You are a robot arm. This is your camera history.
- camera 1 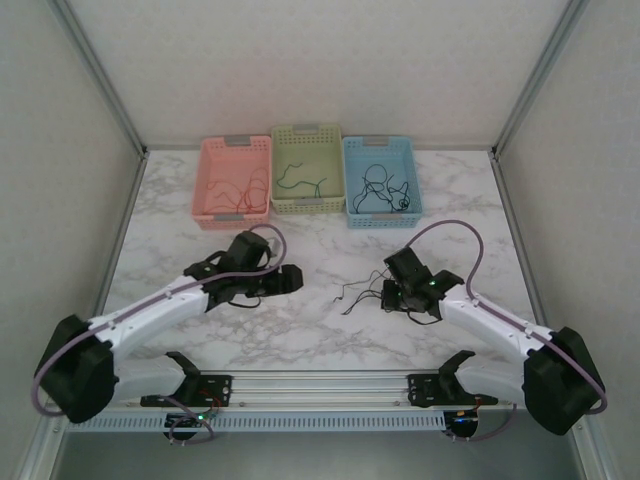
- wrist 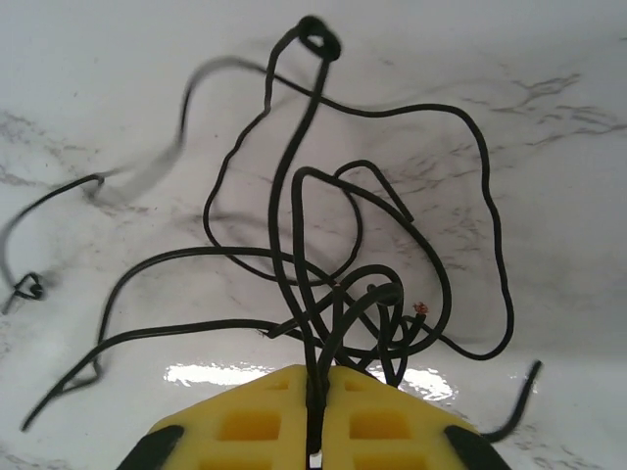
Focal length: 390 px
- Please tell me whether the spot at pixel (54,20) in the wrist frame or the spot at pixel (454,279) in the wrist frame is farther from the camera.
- the spot at pixel (54,20) in the wrist frame
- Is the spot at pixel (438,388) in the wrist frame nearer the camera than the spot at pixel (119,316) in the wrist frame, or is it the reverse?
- the spot at pixel (438,388) in the wrist frame
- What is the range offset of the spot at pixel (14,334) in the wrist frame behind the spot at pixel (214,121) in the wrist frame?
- 2.8 cm
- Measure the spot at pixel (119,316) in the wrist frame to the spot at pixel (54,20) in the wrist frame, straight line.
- 11.7 cm
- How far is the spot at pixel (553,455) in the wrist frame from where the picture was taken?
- 12.4 cm
